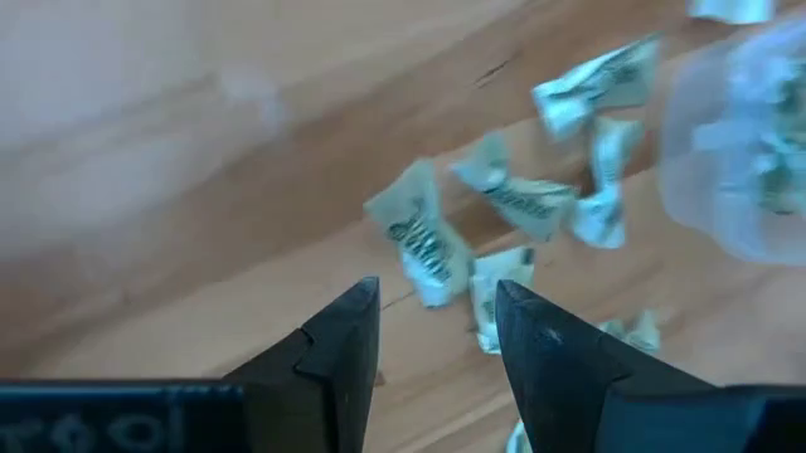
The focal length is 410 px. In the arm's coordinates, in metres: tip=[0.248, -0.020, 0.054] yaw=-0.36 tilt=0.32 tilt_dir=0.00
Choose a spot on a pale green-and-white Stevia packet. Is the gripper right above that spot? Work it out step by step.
Pale green-and-white Stevia packet: at (608, 82)
Where the gripper would land: (387, 243)
Offset right in the picture ~ 0.089 m
Offset up in the picture ~ 0.064 m
Picture right, in the arm's axes = (cos(yaw), sin(yaw)) = (cos(-0.36), sin(-0.36)) = (0.936, -0.352)
Picture up, in the arm's axes = (-sin(yaw), cos(yaw)) = (0.352, 0.936)
Move = offset right * picture right + offset up * picture up = 0.089 * (0.936, -0.352) + 0.064 * (0.352, 0.936) = (0.106, 0.029) m
Goal = tip + move = (0.248, -0.020) + (0.106, 0.029) = (0.354, 0.009) m
Length of the move = sqrt(0.106**2 + 0.029**2) = 0.110 m
Lined up (within 0.02 m)? 0.110 >= 0.02, so no
